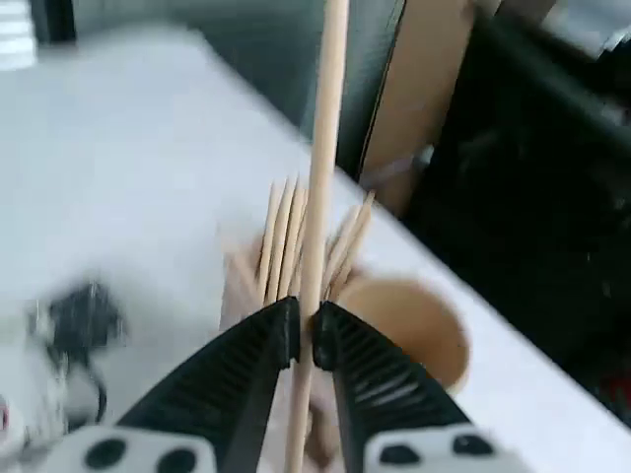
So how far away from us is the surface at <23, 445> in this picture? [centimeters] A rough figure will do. 24 cm.
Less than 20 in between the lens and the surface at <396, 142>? Nope.
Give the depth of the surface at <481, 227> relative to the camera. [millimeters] 777 mm.
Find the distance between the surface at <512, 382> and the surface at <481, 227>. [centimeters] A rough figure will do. 36 cm.
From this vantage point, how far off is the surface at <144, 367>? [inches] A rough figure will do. 15 in.
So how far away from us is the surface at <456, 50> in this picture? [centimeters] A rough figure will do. 125 cm.
